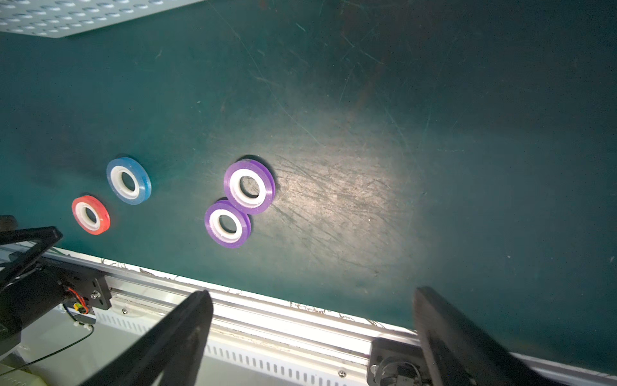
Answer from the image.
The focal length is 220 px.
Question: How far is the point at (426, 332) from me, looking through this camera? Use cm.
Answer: 8.9 centimetres.

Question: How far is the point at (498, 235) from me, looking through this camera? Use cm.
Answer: 18.4 centimetres.

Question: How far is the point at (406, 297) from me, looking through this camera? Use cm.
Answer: 22.4 centimetres.

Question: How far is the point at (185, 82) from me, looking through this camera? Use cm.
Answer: 20.4 centimetres.

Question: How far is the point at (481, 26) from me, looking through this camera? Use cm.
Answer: 14.4 centimetres.

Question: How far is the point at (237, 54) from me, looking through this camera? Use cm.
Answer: 18.6 centimetres.

